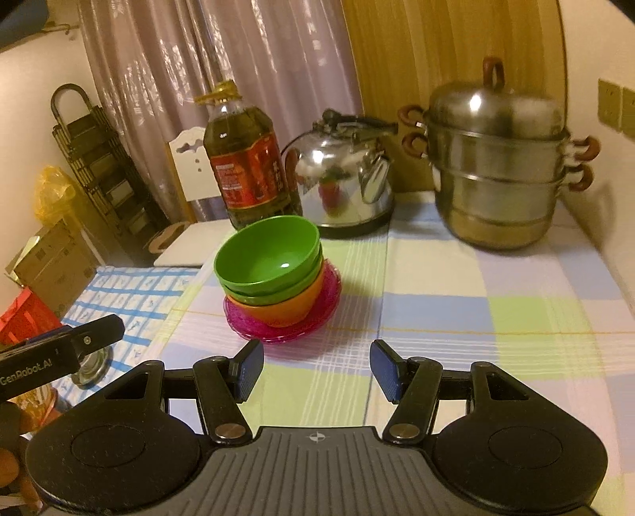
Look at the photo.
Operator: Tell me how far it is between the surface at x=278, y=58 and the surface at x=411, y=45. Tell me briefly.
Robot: Looks like 1.09 m.
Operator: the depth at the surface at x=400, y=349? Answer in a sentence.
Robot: Its depth is about 0.39 m.
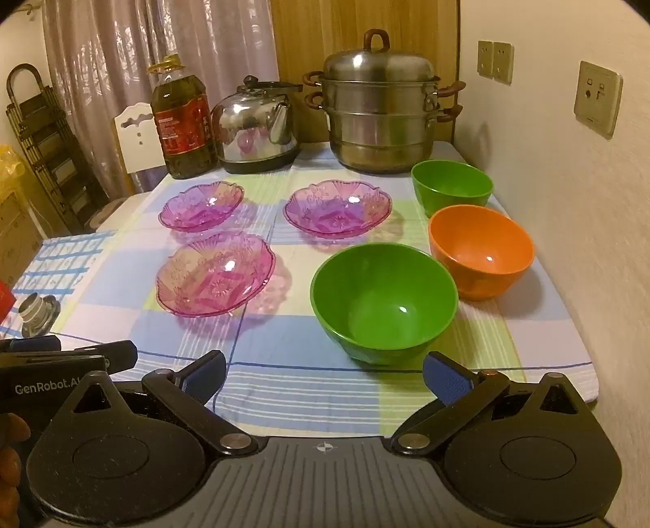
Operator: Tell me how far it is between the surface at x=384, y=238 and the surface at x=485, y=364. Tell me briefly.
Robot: Looks like 0.27 m.
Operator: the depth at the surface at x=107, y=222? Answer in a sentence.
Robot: Its depth is about 1.36 m.
